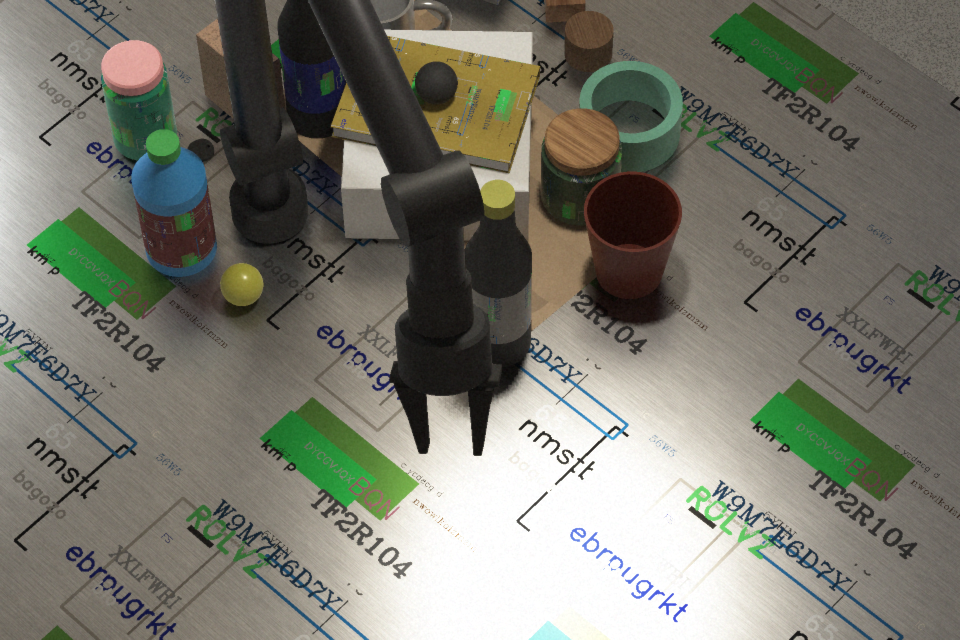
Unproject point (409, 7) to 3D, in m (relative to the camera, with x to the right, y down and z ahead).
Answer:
(-0.068, -0.301, 2.622)

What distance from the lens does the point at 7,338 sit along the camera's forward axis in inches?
99.07

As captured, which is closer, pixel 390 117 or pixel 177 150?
pixel 390 117

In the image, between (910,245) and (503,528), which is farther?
(910,245)

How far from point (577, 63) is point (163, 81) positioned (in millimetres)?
411

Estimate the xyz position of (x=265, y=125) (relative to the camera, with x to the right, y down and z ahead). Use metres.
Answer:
(-0.193, -0.175, 2.445)

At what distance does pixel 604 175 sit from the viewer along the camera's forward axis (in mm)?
2516

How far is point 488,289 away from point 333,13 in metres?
0.440

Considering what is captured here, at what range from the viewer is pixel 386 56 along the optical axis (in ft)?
6.606

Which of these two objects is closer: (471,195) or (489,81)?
(471,195)

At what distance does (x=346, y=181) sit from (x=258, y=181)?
8.1 centimetres

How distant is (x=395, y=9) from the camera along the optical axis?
269.0 centimetres

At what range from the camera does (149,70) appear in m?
2.536

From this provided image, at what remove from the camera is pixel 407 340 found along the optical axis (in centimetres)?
206.8

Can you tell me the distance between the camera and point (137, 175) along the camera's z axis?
2462mm

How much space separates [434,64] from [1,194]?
0.441 m

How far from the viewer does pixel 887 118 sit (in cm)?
264.4
